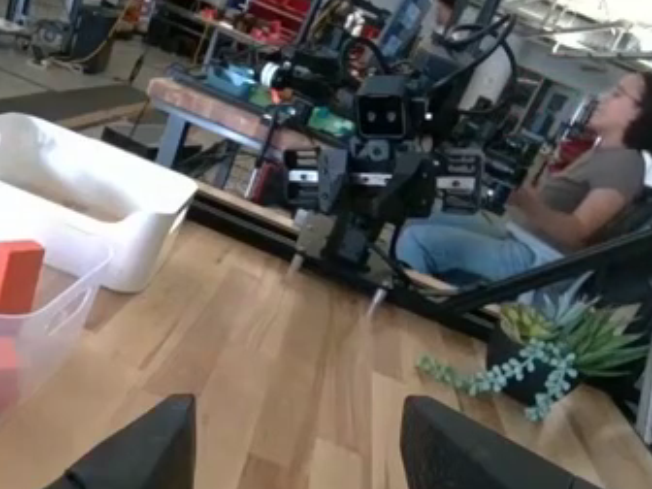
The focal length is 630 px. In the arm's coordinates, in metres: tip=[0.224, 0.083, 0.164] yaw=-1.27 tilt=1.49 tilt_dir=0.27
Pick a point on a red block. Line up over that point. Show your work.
Red block: at (18, 257)
Spot straight below the gripper: below the picture
Gap right in the picture: about -0.129 m
Gap up in the picture: about 0.289 m
Picture right, in the arm's axes = (cos(yaw), sin(yaw)) = (cos(-1.27), sin(-1.27)) = (0.296, -0.955)
Picture up, in the arm's axes = (-sin(yaw), cos(yaw)) = (0.955, 0.296)
Move = gap right * picture right + gap up * picture up = -0.129 * (0.296, -0.955) + 0.289 * (0.955, 0.296) = (0.238, 0.209) m
Target = tip + move = (0.224, 0.083) + (0.238, 0.209) = (0.462, 0.292) m
Length of the move = sqrt(0.238^2 + 0.209^2) = 0.317 m
Lined up to begin with (within 0.02 m)? 0.317 >= 0.02, so no
